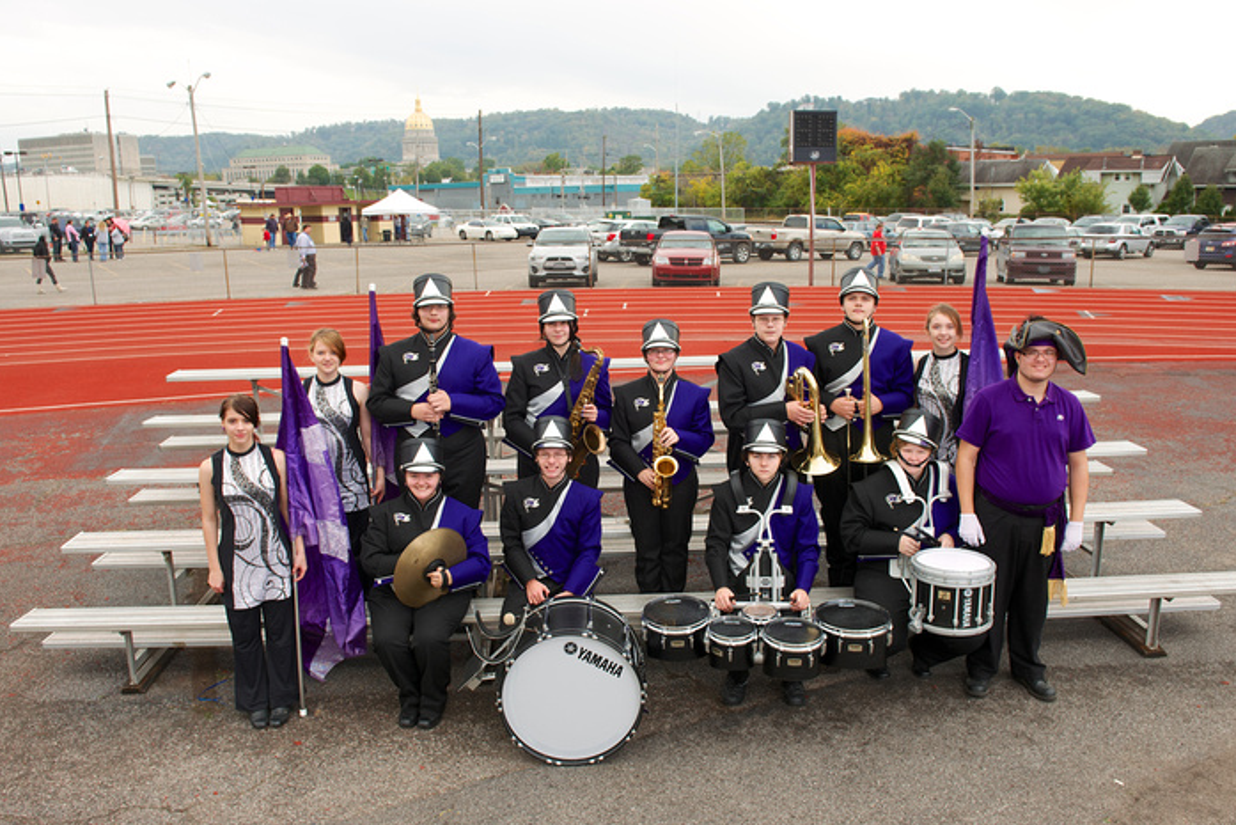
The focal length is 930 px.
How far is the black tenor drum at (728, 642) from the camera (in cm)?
481.2
